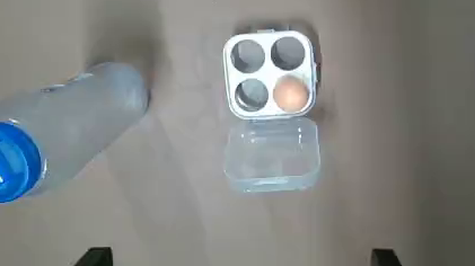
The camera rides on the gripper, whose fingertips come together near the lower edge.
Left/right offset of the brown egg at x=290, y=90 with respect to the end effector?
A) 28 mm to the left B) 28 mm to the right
B)
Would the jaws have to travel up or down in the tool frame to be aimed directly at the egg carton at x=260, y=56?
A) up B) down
A)
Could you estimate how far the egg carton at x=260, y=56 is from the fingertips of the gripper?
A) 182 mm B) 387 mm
B)
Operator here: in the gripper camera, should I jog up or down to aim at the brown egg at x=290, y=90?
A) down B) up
B)
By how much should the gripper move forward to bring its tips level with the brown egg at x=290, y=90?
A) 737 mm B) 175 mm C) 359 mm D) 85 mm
C)
